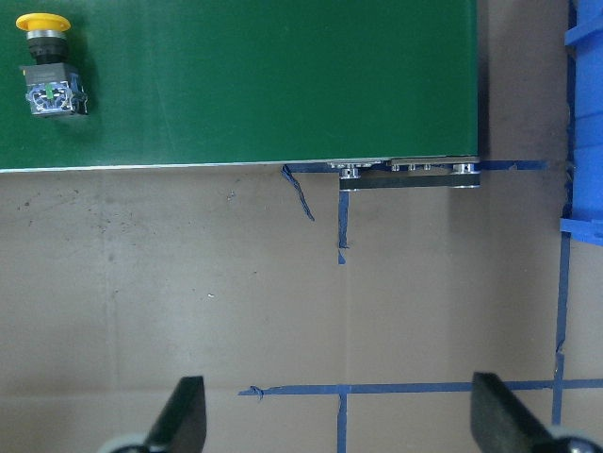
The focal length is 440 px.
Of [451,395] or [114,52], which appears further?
[451,395]

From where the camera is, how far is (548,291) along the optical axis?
0.47 metres

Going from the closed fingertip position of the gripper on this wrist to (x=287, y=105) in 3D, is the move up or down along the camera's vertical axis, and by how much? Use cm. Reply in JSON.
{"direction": "up", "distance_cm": 16.4}

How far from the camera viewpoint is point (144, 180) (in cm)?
45.1

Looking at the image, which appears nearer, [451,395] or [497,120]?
[497,120]

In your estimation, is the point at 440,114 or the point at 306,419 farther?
the point at 306,419

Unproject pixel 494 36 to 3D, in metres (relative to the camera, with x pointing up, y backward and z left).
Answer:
(0.194, -0.442, -0.194)

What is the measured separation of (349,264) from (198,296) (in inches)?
6.44

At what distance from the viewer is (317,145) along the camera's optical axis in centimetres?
38.2

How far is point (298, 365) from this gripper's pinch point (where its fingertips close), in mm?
327

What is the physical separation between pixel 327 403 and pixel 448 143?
299mm

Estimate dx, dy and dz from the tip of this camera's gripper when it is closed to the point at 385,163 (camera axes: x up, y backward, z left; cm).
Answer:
(11.6, -23.6, -6.3)

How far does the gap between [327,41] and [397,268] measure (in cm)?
23.6

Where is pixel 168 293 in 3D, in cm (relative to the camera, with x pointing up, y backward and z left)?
(-7.0, -46.3, 14.3)

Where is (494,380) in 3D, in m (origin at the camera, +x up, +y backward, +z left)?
(-0.047, -0.135, -0.059)

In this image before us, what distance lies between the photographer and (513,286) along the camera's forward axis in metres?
0.47

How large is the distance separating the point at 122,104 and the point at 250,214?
15.9cm

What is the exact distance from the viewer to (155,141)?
380mm

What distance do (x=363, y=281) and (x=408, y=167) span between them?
0.14 meters

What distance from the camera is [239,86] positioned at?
378mm

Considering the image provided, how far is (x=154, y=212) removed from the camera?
1.492 feet

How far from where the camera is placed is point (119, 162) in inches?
15.00

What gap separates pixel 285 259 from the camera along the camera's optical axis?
1.515 ft

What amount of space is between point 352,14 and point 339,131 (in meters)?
0.10

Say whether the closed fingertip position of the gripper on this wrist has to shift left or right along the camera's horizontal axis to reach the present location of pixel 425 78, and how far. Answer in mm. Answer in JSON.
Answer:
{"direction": "right", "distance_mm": 95}
